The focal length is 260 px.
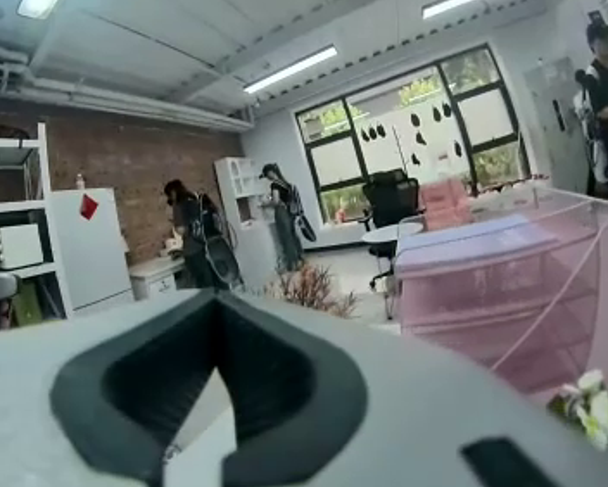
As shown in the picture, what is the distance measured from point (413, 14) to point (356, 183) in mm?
2763

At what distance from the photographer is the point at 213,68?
2498mm

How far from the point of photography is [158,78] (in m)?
2.338

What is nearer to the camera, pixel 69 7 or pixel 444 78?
pixel 69 7

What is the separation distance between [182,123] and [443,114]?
13.689ft

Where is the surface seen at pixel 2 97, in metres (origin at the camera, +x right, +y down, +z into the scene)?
(-2.508, -1.079, 1.005)

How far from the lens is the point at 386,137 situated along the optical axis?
4.285 metres

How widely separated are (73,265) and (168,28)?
2.196 m

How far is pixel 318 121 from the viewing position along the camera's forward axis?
448.3 cm

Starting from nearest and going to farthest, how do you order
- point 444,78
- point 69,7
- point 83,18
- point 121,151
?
point 69,7 < point 83,18 < point 121,151 < point 444,78

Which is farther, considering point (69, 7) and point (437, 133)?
point (437, 133)

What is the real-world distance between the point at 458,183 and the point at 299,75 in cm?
271.8

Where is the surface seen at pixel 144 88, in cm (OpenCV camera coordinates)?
(-193.9, -188.3, 243.5)

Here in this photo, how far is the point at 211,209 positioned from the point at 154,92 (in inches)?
76.34

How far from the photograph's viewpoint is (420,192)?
11.189 feet

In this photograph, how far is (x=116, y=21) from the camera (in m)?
1.212

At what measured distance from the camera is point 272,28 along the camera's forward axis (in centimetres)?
213.7

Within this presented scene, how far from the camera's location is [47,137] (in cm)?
149.2

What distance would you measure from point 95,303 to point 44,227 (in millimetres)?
672

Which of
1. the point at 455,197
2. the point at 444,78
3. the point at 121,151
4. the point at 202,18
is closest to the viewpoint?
the point at 202,18

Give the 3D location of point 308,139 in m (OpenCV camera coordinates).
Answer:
(0.145, -1.886, 4.628)

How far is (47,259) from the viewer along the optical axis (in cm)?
122.0
